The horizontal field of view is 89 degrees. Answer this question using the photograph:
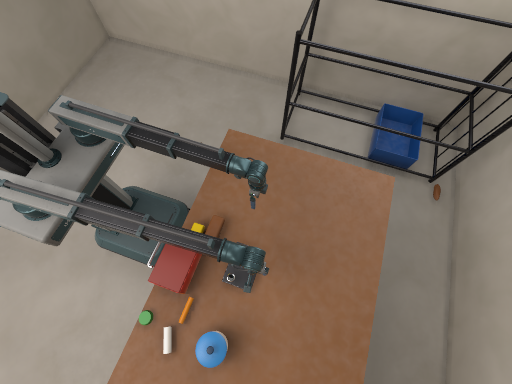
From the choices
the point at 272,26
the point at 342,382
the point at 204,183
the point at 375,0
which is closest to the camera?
the point at 342,382

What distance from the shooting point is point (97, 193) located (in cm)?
145.6

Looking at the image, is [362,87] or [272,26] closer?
[272,26]

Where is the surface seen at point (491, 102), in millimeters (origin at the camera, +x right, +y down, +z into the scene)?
(1853, -704, 2066)

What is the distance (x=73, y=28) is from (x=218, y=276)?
9.290 ft

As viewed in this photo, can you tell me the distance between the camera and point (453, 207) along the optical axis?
2111 mm

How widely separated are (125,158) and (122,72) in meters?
1.044

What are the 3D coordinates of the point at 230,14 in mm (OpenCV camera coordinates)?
(-214, -1493, 2208)

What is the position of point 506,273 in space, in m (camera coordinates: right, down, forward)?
(1.398, 0.455, 1.465)

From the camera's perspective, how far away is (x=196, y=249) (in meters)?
0.787

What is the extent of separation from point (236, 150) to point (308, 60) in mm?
1470

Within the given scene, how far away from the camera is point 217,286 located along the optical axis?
1112mm

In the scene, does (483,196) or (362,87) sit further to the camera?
(362,87)

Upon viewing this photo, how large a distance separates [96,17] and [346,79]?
8.494 feet

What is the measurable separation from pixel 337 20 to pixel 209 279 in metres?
2.029

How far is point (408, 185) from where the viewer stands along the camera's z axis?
86.15 inches

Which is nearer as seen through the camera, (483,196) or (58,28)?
(483,196)

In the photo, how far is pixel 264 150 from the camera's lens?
4.538 feet

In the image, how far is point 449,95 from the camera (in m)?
2.188

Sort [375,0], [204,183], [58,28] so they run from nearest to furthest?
[204,183] < [375,0] < [58,28]

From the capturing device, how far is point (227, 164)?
2.953ft

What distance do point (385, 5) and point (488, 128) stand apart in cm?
120.9

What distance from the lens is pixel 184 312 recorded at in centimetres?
105.2
